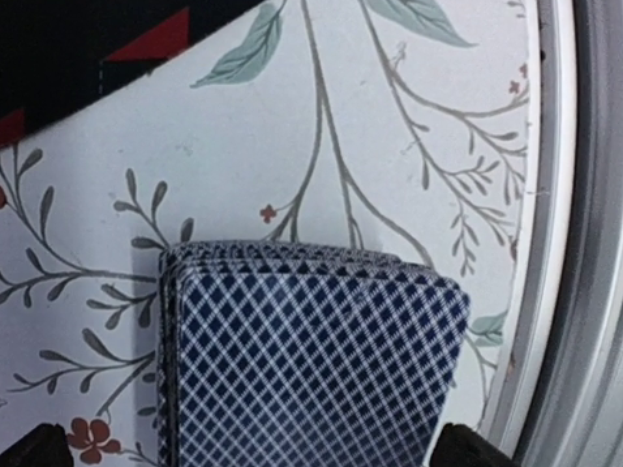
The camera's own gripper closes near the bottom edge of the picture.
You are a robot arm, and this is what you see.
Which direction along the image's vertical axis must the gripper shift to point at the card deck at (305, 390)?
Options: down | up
up
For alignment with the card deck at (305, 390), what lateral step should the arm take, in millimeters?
12 mm to the right
